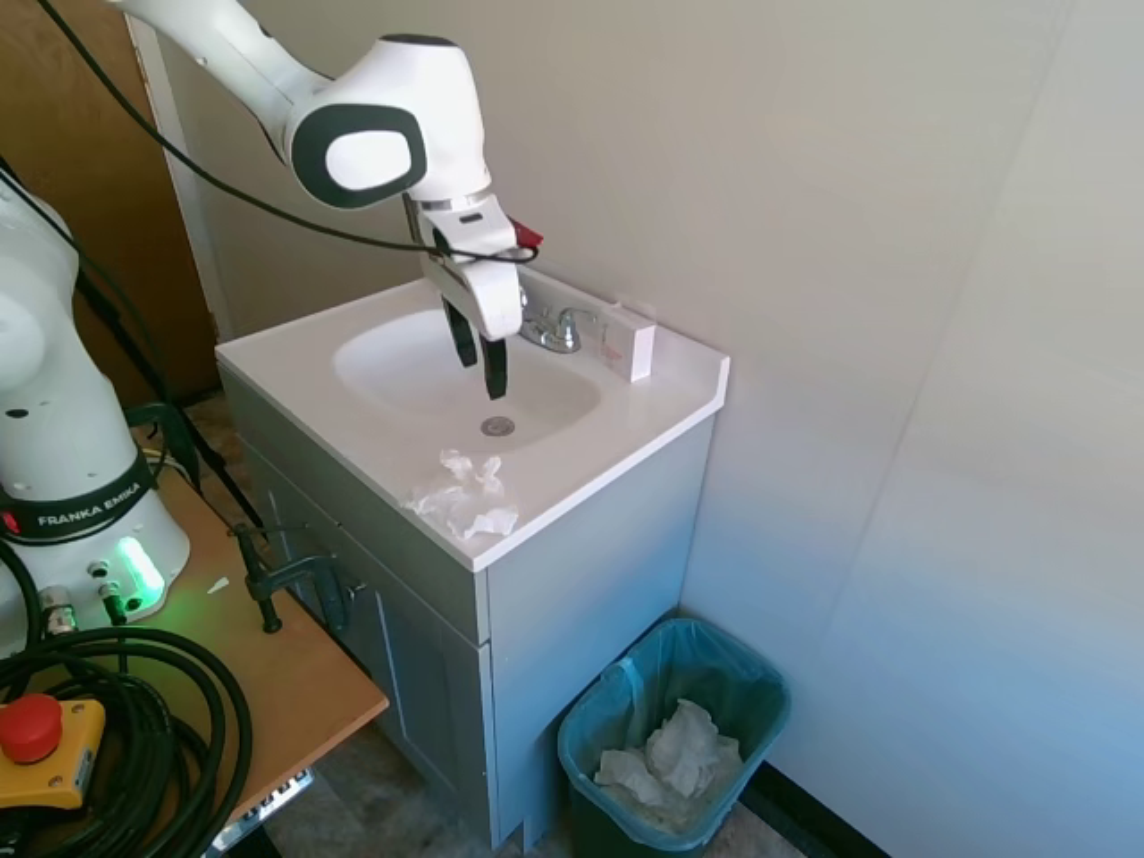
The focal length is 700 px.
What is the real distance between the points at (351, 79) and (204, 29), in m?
0.128
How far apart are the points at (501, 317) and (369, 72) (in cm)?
23.1
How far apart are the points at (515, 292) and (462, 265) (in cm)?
5.5
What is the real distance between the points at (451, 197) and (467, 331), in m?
0.193
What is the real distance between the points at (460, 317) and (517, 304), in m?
0.153
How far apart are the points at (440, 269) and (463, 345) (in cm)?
10.5
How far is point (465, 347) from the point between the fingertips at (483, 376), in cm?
4.5
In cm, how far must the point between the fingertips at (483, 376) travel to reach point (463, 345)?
4.7
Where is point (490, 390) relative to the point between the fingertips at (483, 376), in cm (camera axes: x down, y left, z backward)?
1.9, -1.3, 4.4
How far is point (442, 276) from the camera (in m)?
0.749
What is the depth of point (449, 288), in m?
0.739
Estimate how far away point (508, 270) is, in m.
0.653
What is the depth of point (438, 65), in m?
0.591
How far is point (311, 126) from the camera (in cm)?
56.5
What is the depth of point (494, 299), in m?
0.655
